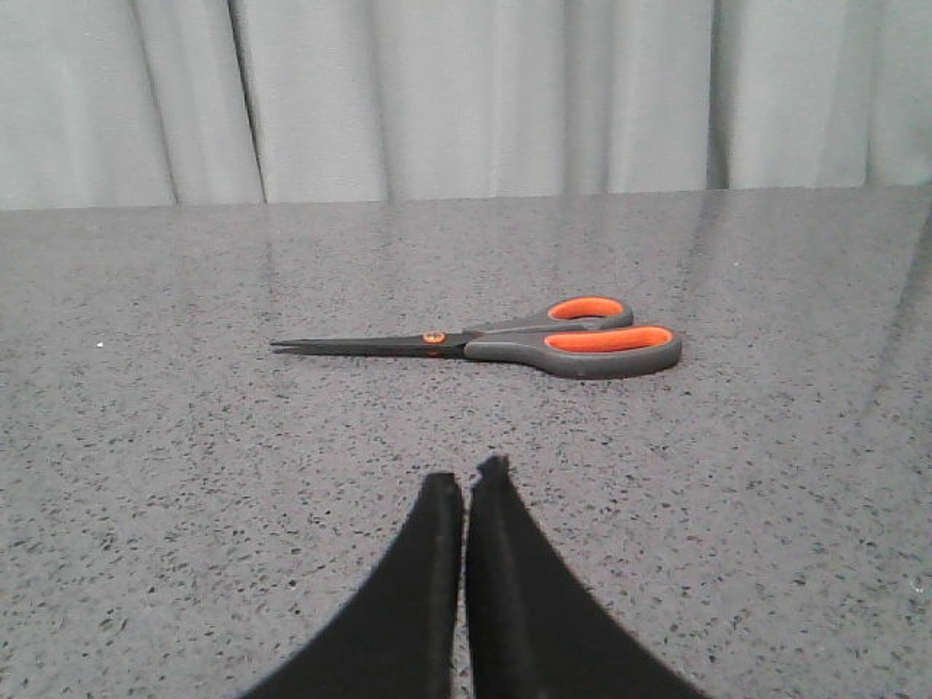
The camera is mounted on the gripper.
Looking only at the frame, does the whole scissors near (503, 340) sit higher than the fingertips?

Yes.

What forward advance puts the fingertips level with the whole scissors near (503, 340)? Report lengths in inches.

Counting only the direction the gripper points, the whole scissors near (503, 340) are ahead of the jaw tips by 9.0 inches.

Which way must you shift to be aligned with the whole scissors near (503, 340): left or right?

To reach the whole scissors near (503, 340), the hand has to go right.

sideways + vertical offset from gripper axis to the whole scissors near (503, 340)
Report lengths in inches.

To line the gripper up with the whole scissors near (503, 340) in its own frame, it should move 0.8 inches right and 2.4 inches down.

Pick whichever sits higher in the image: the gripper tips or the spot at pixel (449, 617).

The gripper tips are higher in the image.

